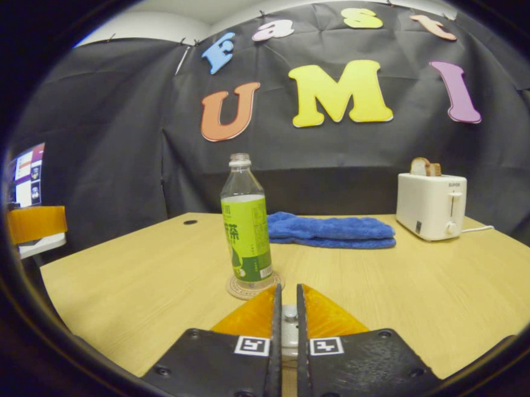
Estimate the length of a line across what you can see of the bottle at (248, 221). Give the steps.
Real size ≈ 5.7 cm
Edges: (224, 224), (266, 219)
Size in the image = sqrt((266 - 224)^2 + (224 - 219)^2) = 42 px
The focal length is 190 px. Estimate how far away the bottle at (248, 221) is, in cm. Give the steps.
Distance = focal length * real size / size in the image = 190 * 5.7 / 42 = 25.8 cm
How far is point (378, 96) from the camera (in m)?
0.52
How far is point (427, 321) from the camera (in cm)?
13.8
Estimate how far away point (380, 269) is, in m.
0.29
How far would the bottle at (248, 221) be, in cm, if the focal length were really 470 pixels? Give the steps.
Distance = focal length * real size / size in the image = 470 * 5.7 / 42 = 63.8 cm
